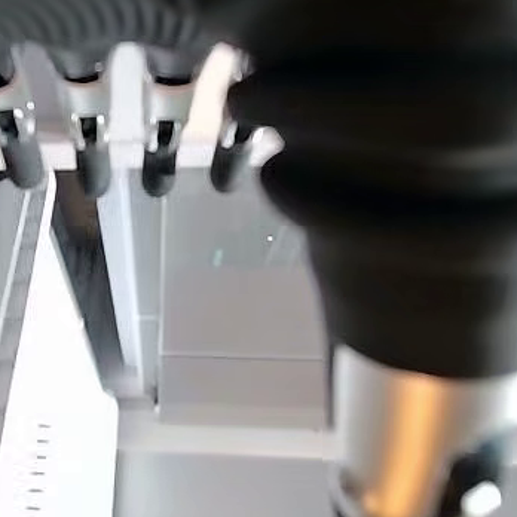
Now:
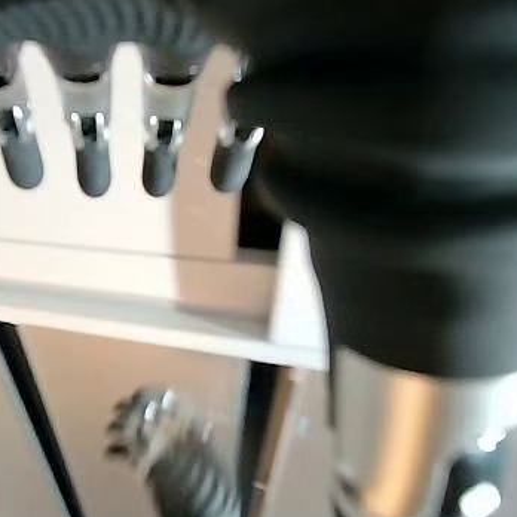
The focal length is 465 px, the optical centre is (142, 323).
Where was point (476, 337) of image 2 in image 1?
moved
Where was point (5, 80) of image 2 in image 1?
on the gripper
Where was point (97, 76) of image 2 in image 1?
on the gripper
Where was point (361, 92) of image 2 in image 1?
on the gripper
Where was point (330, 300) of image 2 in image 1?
on the gripper
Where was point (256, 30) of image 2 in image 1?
on the gripper
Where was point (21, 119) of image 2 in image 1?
on the gripper
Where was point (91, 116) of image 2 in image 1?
on the gripper
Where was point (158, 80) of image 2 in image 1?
on the gripper
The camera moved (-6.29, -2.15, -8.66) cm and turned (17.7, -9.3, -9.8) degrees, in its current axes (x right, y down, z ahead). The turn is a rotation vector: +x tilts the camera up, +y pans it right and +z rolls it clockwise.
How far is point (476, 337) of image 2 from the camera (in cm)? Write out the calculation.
Match in image 1: it moved, so can't triangulate
Estimated depth ≈ 7.2 cm
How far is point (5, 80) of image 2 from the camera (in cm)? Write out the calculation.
Match in image 1: it moves with the camera, so can't triangulate
Estimated depth ≈ 11.6 cm
